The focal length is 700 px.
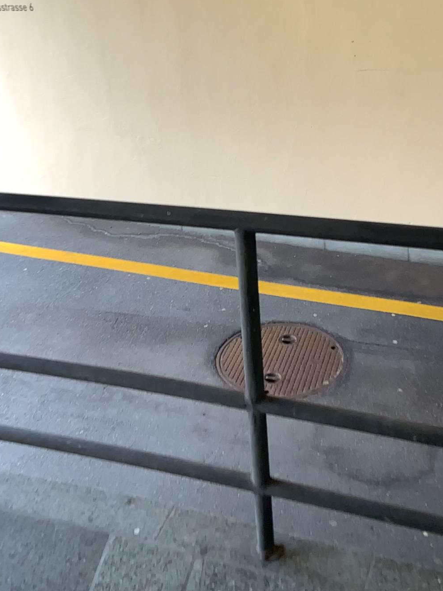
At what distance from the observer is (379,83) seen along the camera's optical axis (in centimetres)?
453

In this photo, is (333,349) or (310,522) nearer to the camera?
(310,522)

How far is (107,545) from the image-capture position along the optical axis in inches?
74.3

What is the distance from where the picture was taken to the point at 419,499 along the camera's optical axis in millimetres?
3098

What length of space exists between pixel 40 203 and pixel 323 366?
8.84ft

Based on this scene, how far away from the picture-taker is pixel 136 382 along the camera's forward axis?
1.64 metres

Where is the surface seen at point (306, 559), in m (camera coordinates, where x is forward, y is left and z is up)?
(1.82, -0.21, -0.66)

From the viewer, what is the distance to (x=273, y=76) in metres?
4.85

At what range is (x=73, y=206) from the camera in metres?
1.52

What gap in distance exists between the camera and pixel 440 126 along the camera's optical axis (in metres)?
4.50

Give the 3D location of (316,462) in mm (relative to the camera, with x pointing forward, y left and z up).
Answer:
(3199, -426, -744)

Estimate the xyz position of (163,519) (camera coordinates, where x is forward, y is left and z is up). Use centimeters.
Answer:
(196, 16, -61)

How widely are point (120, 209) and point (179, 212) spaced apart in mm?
148

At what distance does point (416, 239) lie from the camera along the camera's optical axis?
1.28m

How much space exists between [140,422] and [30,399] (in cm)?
69

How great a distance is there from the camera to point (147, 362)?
13.9 feet

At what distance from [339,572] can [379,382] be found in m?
2.13

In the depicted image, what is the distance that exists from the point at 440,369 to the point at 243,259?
2.82 metres

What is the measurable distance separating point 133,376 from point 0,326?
3268 millimetres
